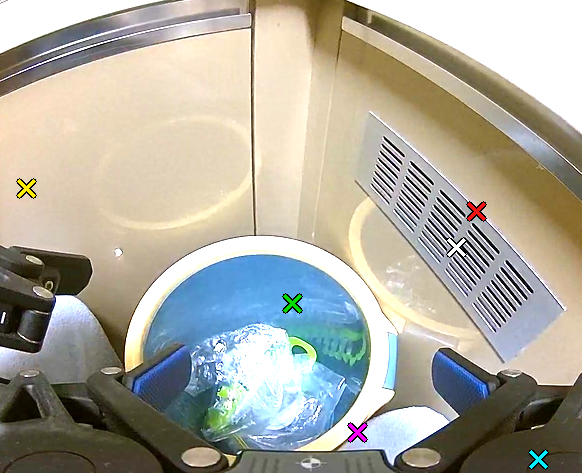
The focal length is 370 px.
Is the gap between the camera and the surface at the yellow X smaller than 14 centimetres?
No
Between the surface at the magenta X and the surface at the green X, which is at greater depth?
The surface at the green X.
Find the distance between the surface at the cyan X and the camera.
It's about 4.4 centimetres away.
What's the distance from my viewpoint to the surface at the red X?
I'd say 22.5 centimetres.
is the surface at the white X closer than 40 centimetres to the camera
Yes
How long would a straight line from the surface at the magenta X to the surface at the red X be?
Roughly 20.7 centimetres.
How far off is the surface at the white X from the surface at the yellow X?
Just about 37.4 centimetres.
